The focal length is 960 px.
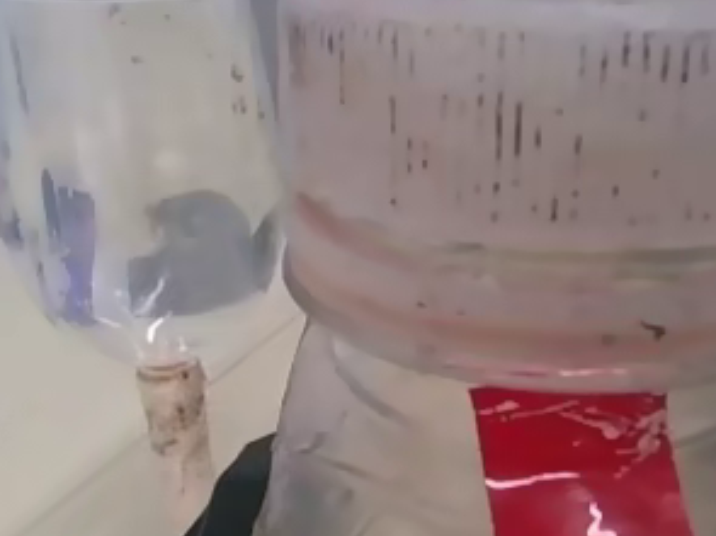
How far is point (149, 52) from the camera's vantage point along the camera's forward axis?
0.212 m

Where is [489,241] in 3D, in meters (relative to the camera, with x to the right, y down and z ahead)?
(0.008, -0.002, 0.057)

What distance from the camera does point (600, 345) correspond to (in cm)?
5.7

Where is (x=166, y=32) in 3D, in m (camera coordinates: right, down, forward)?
(-0.040, -0.050, 0.212)

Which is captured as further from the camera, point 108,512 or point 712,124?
point 108,512

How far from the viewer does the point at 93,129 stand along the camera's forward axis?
8.43 inches

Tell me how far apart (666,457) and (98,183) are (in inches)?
7.08

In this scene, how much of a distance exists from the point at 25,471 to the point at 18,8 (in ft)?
0.671

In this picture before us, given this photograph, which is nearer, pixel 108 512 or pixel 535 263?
pixel 535 263

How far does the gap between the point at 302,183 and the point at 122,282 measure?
0.171 m

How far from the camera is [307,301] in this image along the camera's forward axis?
2.60 inches

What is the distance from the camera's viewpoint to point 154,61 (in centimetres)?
21.3

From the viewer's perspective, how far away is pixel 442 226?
0.189 feet

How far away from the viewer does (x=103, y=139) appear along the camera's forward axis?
0.705 ft

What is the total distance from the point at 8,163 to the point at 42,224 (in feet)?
0.048

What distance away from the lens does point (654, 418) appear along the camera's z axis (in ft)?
0.190

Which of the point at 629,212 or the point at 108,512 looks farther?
the point at 108,512
